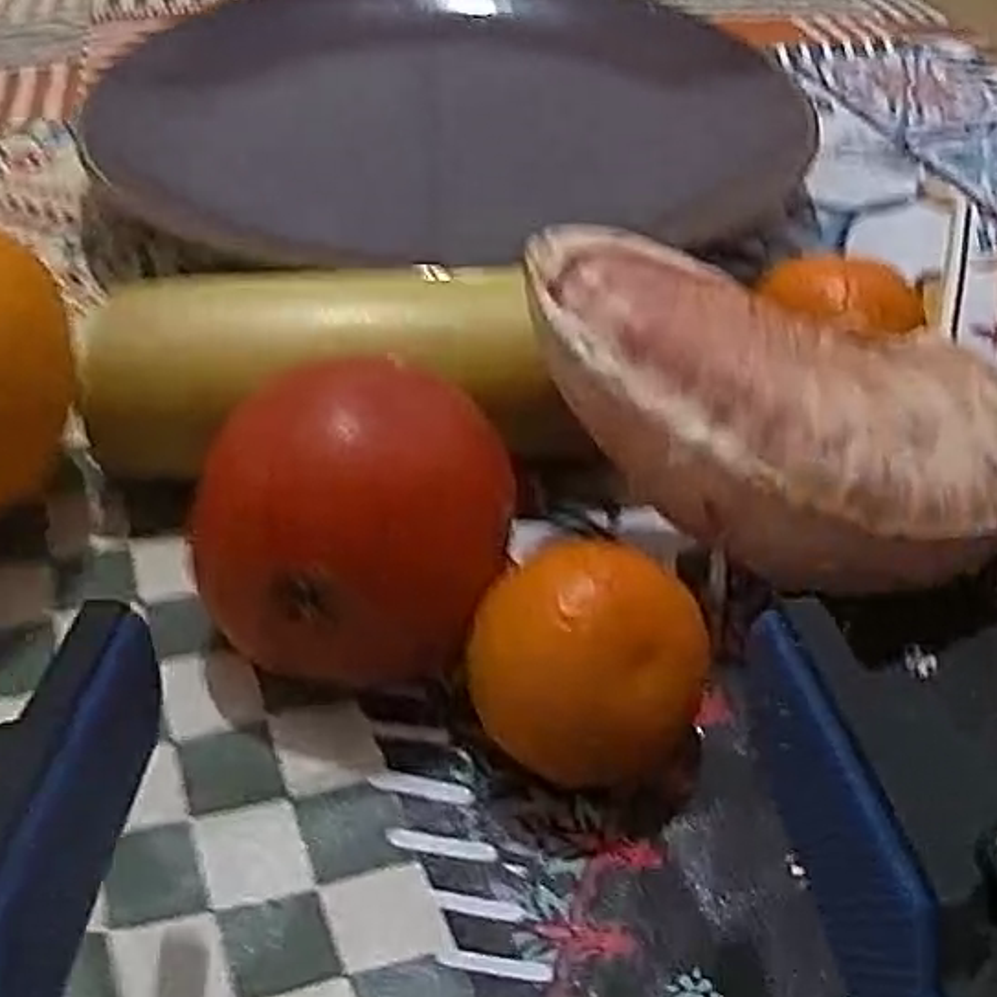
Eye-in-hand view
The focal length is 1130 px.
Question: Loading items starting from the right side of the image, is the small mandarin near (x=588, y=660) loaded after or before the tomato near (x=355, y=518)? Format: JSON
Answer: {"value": "before"}

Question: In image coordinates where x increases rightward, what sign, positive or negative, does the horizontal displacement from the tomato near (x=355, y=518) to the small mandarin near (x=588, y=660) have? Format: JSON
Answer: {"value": "positive"}

